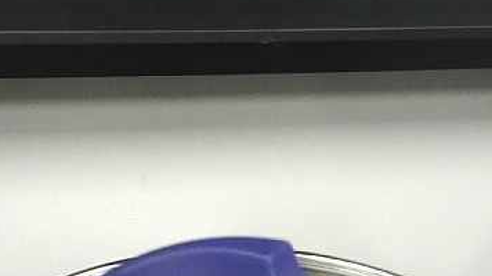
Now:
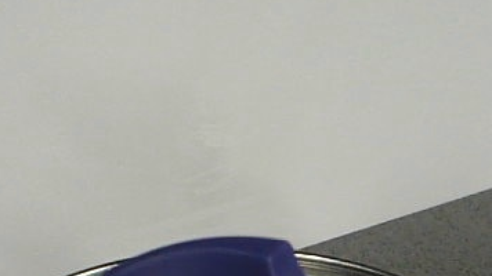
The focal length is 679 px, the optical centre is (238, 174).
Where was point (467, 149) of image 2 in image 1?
out of view
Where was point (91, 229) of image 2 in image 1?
out of view
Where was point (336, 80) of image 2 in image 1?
out of view
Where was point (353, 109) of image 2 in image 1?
out of view
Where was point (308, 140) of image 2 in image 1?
out of view
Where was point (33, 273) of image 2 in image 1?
out of view
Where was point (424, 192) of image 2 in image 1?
out of view
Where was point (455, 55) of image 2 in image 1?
out of view
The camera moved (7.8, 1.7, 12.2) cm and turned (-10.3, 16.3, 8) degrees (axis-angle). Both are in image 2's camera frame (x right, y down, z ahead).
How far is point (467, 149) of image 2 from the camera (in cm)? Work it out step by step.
Match in image 1: out of view, so can't triangulate
Depth ≈ 52.4 cm
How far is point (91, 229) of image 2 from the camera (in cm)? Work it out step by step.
Match in image 1: out of view, so can't triangulate
Depth ≈ 40.6 cm
